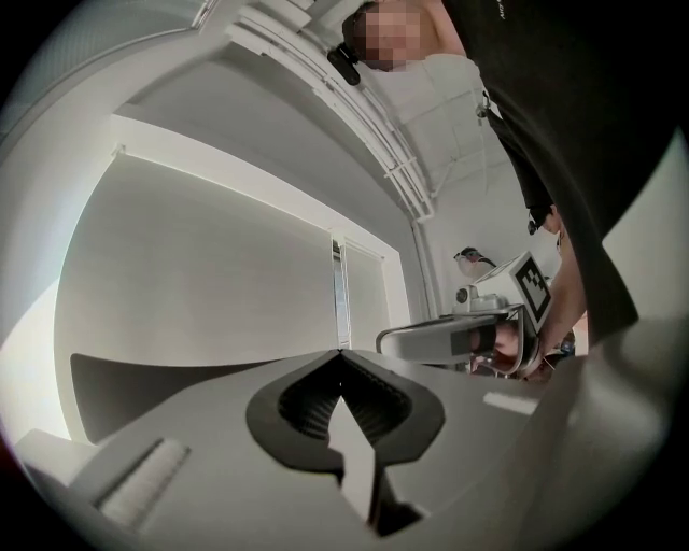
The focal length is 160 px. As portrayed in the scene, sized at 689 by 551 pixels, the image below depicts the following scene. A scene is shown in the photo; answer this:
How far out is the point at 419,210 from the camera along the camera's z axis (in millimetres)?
2665

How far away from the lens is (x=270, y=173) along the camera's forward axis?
2.144ft

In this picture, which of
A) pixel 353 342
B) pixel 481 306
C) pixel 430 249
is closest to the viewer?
pixel 481 306

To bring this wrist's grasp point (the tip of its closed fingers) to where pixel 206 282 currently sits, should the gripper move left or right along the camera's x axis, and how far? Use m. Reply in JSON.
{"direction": "left", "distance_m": 0.510}

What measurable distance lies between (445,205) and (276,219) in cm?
333.1

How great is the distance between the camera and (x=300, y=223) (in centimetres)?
94.4

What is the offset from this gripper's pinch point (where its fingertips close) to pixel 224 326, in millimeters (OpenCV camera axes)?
(-447, 141, 404)

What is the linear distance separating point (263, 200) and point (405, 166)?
1.88 m

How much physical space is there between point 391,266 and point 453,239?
1.86 meters

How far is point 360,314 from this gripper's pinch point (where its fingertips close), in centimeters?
114.8

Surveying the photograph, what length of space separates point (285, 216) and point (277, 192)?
14.7 centimetres

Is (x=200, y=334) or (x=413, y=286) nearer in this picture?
(x=200, y=334)

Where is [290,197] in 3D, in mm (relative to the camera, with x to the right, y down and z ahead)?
(-283, -424, 814)

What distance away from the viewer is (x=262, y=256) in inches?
27.77

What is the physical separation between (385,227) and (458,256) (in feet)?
5.99

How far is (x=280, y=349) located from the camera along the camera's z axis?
0.67m

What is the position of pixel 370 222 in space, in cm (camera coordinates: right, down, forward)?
(25.0, -45.7, 135.2)

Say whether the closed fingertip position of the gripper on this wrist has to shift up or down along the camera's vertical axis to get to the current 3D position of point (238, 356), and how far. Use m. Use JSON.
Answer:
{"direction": "down", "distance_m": 0.262}

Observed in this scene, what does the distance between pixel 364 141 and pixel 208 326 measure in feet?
6.69

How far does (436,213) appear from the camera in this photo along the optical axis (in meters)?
2.89

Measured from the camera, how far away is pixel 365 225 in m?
1.25

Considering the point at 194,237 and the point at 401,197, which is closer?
the point at 194,237

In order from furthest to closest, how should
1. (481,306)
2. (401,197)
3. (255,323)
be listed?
(401,197) > (255,323) > (481,306)

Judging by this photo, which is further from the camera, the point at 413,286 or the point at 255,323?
the point at 413,286

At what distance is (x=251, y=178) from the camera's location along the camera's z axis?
646 mm

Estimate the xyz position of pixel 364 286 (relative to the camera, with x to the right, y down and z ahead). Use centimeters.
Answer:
(19.1, 10.3, 136.8)

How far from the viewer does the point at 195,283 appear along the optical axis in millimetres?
465
